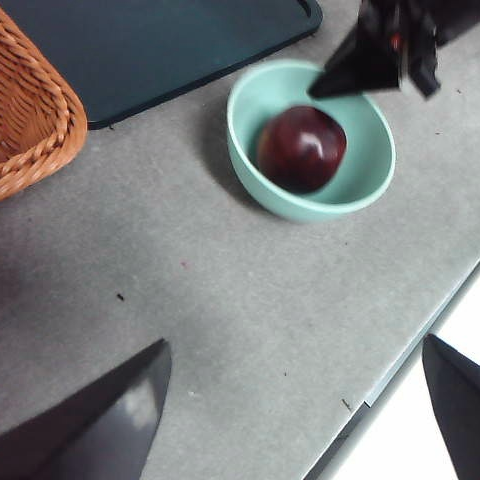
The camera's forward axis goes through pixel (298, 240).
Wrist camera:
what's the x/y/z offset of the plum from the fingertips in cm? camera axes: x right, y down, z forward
(0.2, -9.2, 18.7)
